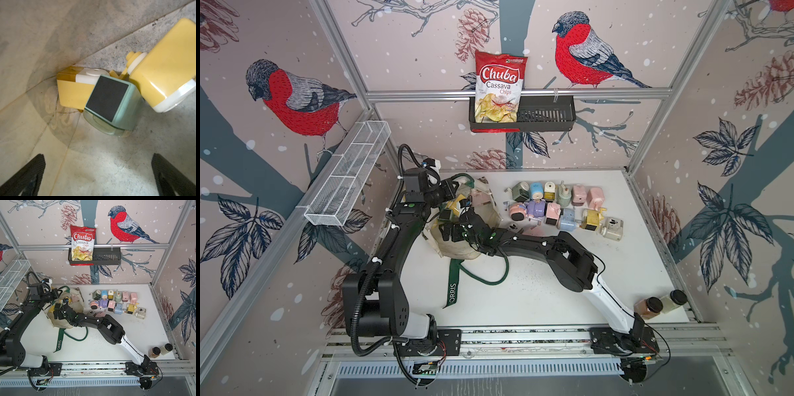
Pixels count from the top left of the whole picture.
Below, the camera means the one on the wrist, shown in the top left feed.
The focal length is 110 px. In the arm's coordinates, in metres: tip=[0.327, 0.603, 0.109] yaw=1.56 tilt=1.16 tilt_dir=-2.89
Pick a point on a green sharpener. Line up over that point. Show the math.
Green sharpener: pixel (110, 104)
Going straight down, the gripper lands at: (130, 168)
Offset right in the image ≈ 0.011 m (measured in the arm's xy plane; from this camera angle, the point appears left of the landing spot)
Offset up in the image ≈ 0.052 m
Image right, in the arm's axes = (cos(yaw), sin(yaw)) = (cos(1.56), sin(1.56)) = (0.011, 1.000)
Image up, in the arm's axes = (-sin(yaw), cos(yaw)) = (-1.000, 0.011)
Move = offset right * image right + offset up * image up = 0.011 * (0.011, 1.000) + 0.052 * (-1.000, 0.011) = (-0.052, 0.012) m
Goal = tip + move = (0.327, 0.603) + (-0.052, 0.012) = (0.275, 0.615) m
Length of the move = sqrt((-0.052)^2 + 0.012^2) = 0.053 m
Lined up before the move (within 0.02 m)? 0.053 >= 0.02, so no
